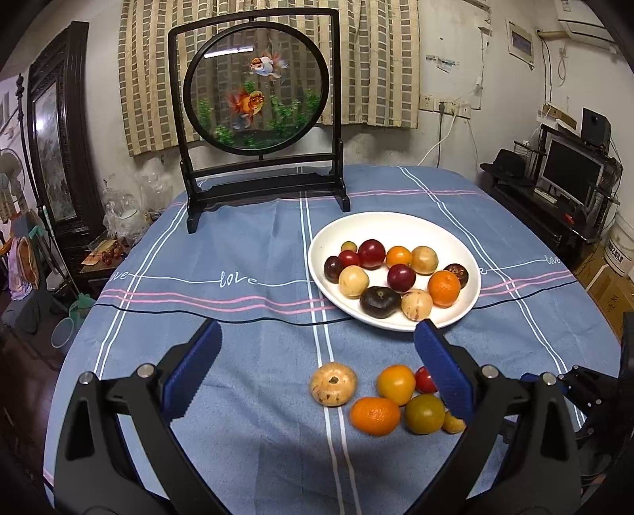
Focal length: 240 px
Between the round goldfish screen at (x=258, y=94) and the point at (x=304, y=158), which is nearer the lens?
The round goldfish screen at (x=258, y=94), by the look of it.

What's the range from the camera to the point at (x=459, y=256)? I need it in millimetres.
Around 345 mm.

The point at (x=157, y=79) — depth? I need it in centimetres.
The point at (x=157, y=79) sits about 73.2 cm away.

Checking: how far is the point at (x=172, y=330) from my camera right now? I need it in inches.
Depth: 10.4 in.

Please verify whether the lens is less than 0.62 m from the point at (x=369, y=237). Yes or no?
Yes.

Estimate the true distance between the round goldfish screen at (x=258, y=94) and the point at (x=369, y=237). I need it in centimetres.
roughly 35.8 cm

